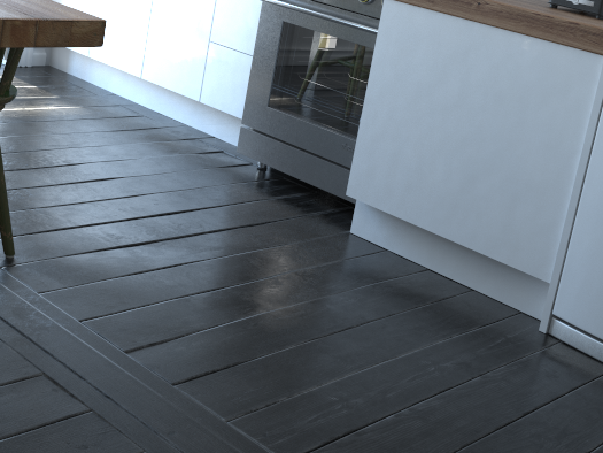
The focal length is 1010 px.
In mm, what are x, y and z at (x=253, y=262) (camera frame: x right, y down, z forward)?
(-141, 103, 3030)

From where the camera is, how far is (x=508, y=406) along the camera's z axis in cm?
244

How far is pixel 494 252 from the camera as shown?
2988 millimetres

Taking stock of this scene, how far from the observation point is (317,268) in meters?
3.08

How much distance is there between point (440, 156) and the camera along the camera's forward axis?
10.1 ft

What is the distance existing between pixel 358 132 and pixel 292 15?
64cm

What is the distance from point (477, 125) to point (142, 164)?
137 cm

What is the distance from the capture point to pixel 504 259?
2.97 meters

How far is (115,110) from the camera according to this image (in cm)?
446

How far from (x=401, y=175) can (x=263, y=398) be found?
1123mm

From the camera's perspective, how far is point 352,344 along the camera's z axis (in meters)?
2.61

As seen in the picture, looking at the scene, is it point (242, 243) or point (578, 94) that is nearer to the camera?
point (578, 94)

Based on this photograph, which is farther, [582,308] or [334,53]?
[334,53]

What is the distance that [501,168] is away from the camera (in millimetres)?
2934

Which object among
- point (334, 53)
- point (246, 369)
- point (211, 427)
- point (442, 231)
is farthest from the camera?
point (334, 53)

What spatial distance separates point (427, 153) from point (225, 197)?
82cm

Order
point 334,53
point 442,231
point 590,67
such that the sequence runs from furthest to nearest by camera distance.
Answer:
point 334,53 → point 442,231 → point 590,67

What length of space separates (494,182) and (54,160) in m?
1.59

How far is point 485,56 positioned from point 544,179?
402mm

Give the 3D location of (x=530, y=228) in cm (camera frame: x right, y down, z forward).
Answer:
(66, 0, 290)

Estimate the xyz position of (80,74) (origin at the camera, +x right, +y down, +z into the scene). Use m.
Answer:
(-1.07, -0.74, 4.92)

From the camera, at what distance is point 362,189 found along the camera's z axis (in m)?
3.30

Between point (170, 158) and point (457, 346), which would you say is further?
point (170, 158)
